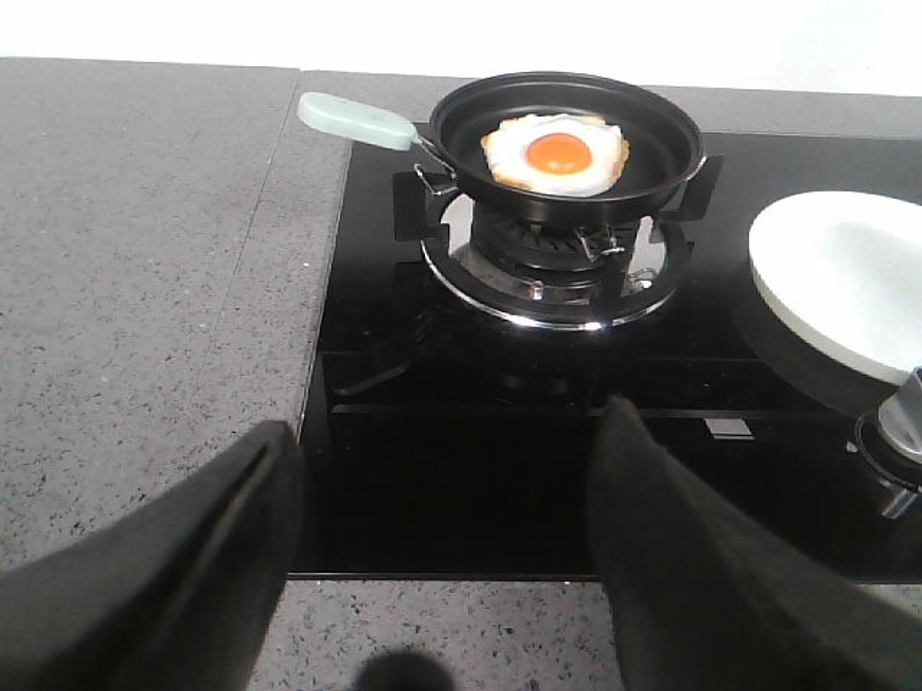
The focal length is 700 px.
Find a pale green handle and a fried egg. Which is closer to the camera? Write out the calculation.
Pale green handle: pixel (337, 115), depth ≈ 37.5 cm
Fried egg: pixel (565, 154), depth ≈ 42.8 cm
Depths: 37.5 < 42.8
Closer: pale green handle
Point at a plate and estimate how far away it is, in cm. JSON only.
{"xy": [833, 255], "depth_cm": 48.9}
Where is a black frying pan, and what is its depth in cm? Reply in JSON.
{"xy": [667, 147], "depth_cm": 45.2}
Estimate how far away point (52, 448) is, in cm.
35.1
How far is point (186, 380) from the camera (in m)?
0.387
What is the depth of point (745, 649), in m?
0.075
